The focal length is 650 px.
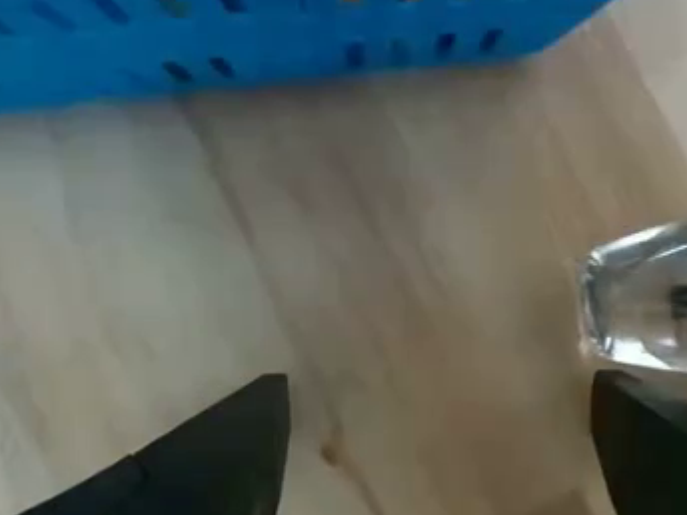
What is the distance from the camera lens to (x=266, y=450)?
0.297 ft

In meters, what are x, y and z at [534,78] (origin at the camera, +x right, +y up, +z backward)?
(0.034, 0.031, -0.113)

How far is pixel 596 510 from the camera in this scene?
0.102 meters

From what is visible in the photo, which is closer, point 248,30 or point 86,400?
point 248,30

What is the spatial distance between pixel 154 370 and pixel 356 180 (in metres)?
0.047

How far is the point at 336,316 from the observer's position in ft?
0.361

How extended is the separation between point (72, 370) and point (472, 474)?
0.070m

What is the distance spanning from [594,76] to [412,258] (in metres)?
0.045

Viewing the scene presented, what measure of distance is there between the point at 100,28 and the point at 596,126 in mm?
79

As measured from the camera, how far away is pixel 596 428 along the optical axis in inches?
3.97

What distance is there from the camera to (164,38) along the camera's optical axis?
87 mm

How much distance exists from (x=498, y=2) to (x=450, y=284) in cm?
4.5

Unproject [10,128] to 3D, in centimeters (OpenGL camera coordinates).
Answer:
(-5.9, 2.3, -11.9)

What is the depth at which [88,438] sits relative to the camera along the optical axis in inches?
4.37

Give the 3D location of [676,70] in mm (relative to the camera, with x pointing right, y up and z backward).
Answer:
(59, 33, -111)

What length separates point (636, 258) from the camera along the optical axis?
99mm

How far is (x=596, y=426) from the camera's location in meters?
0.101

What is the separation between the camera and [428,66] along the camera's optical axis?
0.113 m

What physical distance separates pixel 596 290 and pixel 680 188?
0.083ft

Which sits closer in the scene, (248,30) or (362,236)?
(248,30)
